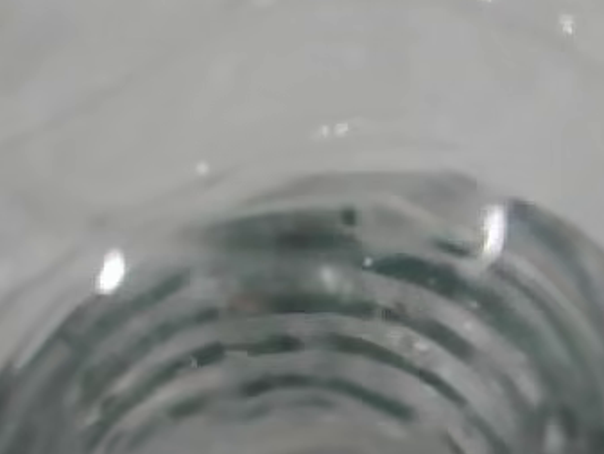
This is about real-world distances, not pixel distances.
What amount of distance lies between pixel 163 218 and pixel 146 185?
24 mm

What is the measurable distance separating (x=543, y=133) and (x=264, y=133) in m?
0.10

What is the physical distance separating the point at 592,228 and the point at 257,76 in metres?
0.15

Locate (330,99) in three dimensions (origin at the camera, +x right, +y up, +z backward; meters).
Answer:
(0.010, 0.045, -0.314)

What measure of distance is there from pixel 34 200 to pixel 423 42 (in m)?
0.15

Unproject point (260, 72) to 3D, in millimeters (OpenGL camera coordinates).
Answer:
(-16, 59, -340)

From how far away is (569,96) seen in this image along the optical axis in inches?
11.06

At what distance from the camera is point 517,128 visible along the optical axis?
10.82 inches

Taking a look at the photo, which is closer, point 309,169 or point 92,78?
point 309,169

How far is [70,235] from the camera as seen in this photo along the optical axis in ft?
0.92

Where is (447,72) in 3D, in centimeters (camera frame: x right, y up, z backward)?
(5.1, 5.4, -31.0)

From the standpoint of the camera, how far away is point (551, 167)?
25.4 centimetres

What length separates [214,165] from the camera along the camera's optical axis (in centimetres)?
29.7

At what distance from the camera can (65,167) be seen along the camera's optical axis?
0.31m

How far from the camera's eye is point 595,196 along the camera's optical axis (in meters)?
0.24

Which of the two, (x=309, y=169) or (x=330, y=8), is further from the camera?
(x=330, y=8)

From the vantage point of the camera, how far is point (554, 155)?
0.26 m

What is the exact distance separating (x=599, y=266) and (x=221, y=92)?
168mm

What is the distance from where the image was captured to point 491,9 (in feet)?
1.11

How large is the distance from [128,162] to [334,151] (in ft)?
0.24
